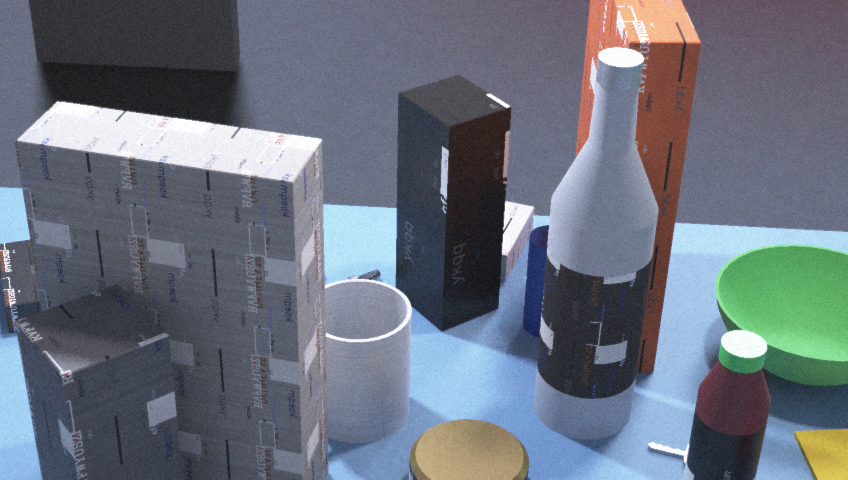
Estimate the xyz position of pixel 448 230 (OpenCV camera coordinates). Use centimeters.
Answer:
(2.0, -0.8, 110.0)

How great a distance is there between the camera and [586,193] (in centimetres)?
94.3

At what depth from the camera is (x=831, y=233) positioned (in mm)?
1299

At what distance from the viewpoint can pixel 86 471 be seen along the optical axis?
0.845 m

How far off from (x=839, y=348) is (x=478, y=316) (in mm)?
302

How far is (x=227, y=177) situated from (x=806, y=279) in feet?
1.889

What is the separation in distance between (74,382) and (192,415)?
5.39 inches

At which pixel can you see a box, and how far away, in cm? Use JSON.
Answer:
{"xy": [451, 199], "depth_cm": 108.6}

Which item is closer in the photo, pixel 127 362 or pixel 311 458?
pixel 127 362

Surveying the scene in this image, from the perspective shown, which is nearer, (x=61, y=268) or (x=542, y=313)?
(x=61, y=268)

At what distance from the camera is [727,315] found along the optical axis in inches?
42.70

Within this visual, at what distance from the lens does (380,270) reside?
122.9cm

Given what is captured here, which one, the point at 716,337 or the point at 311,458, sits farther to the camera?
the point at 716,337

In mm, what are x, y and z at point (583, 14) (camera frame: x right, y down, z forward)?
(456, -645, 3923)

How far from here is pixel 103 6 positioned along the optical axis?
11.419ft

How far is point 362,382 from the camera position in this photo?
1.002 m

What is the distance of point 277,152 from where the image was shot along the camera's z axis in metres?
0.840

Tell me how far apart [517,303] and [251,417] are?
34.2cm
